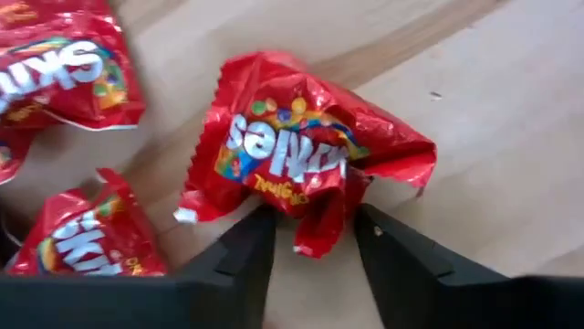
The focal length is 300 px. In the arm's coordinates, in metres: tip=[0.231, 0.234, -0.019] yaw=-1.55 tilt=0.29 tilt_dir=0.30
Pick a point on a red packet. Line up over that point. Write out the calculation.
Red packet: pixel (298, 141)
Going straight down, the gripper lands at: (321, 218)
Error right in the image ≈ -0.005 m
Error up in the image ≈ 0.028 m
Image right, in the arm's axes = (cos(yaw), sin(yaw)) = (cos(-1.55), sin(-1.55)) = (0.021, -1.000)
Image up, in the arm's axes = (-sin(yaw), cos(yaw)) = (1.000, 0.021)
Move = error right × image right + error up × image up = -0.005 × (0.021, -1.000) + 0.028 × (1.000, 0.021) = (0.028, 0.006) m
Goal = tip + move = (0.231, 0.234) + (0.028, 0.006) = (0.259, 0.240) m
Distance to move = √(0.028² + 0.006²) = 0.029 m
Lined up already (within 0.02 m)? 0.029 ≥ 0.02, so no
